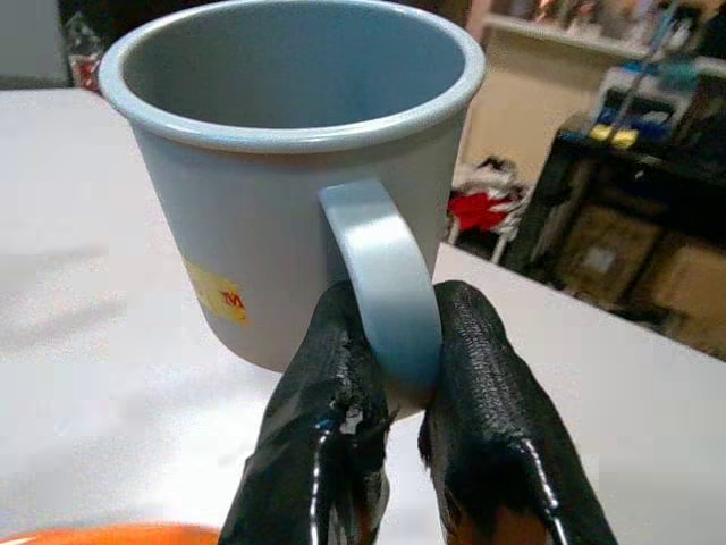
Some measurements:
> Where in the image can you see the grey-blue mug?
<295, 172>
